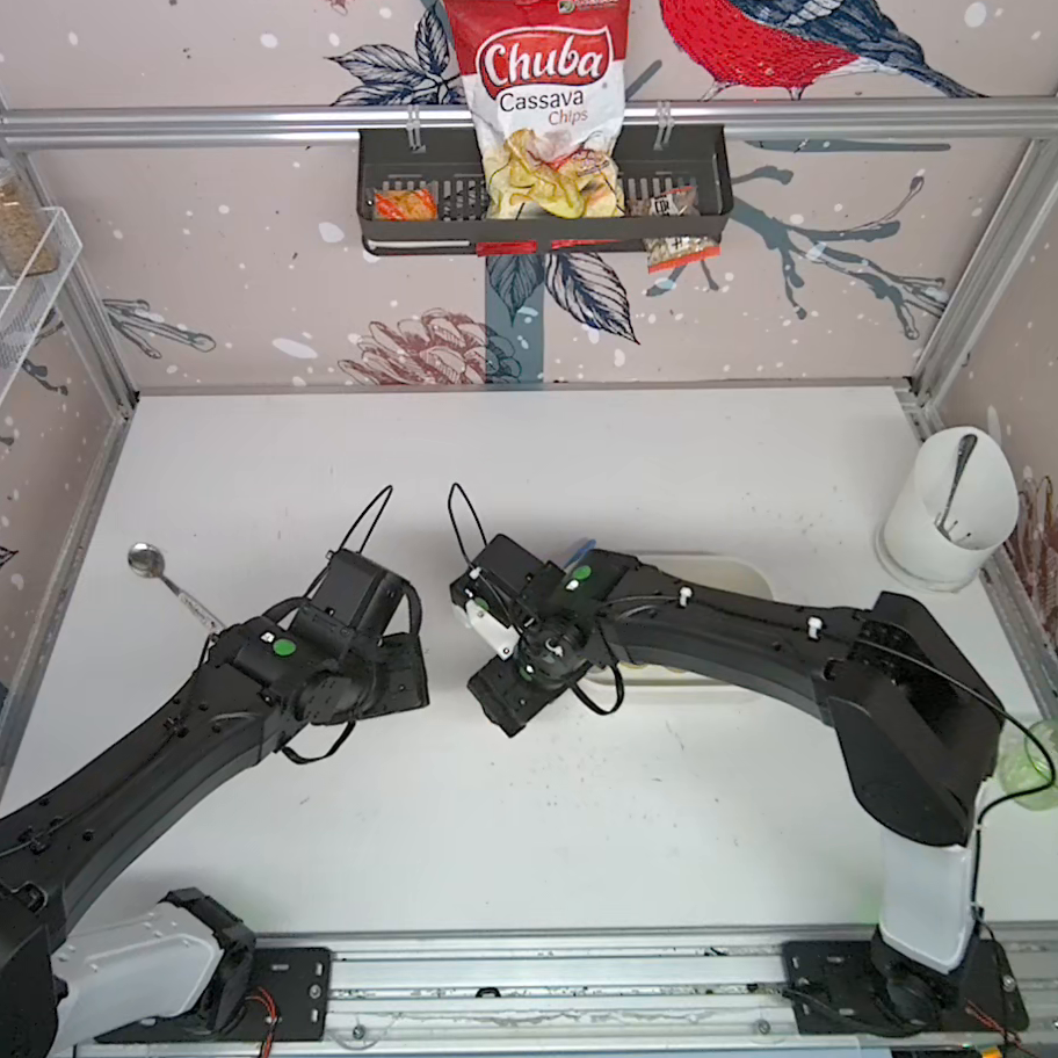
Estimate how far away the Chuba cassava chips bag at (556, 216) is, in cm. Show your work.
Opposite edges: (487, 220), (624, 211)
Physical span ≈ 14.5 cm
Span in the image = √((624 − 487)² + (220 − 211)²) = 137 px
Focal length ≈ 840 px
Depth = focal length × physical span ÷ span in the image = 840 × 14.5 ÷ 137 = 88.9 cm
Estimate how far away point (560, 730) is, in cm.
90.1
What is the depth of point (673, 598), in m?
0.607
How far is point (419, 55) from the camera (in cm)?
92.7
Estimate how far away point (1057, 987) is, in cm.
75.9
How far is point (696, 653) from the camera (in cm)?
57.5
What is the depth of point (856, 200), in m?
1.072
